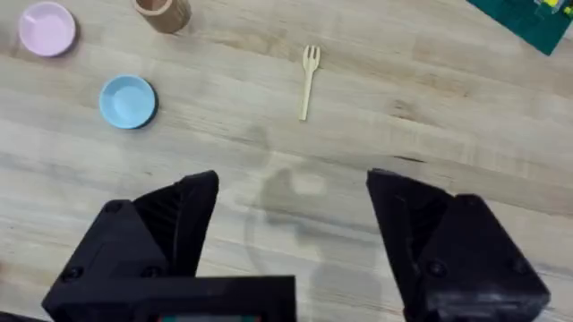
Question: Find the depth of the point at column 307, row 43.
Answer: around 19.5 inches

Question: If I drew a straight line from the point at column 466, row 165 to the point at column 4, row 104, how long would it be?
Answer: around 27.1 inches

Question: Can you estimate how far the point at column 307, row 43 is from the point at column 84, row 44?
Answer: around 13.0 inches

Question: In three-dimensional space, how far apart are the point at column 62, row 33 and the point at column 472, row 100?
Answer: around 24.3 inches

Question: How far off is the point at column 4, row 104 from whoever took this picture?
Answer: around 18.7 inches

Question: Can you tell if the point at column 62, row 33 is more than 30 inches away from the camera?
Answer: nope

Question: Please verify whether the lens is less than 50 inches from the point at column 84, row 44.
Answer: yep

